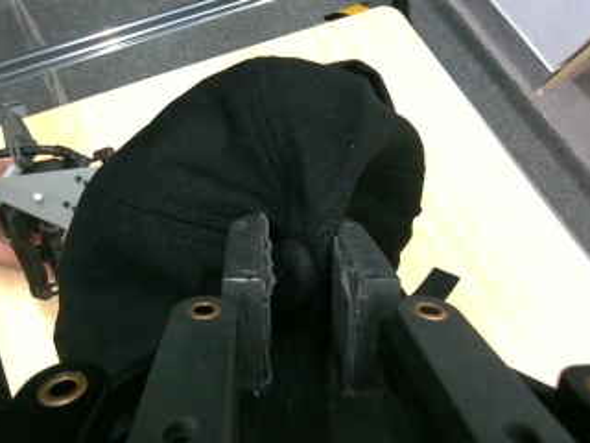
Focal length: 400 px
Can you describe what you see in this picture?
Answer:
A black fabric cap lies on a light wooden table beneath two dark gripper jaws, with part of a metal mechanism at the left and grey flooring behind the table.
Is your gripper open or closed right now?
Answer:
It is open.
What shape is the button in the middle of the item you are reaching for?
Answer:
The button is round and domed.
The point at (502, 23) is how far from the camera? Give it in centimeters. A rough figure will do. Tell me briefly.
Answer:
The point at (502, 23) sits about 142 cm away.
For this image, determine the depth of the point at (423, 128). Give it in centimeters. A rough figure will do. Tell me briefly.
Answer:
51 cm or so.
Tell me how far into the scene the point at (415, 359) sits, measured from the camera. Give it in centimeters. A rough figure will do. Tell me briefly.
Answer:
Maybe 6 cm.
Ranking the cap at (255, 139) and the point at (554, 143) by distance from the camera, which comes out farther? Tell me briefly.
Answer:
Farther: the point at (554, 143)
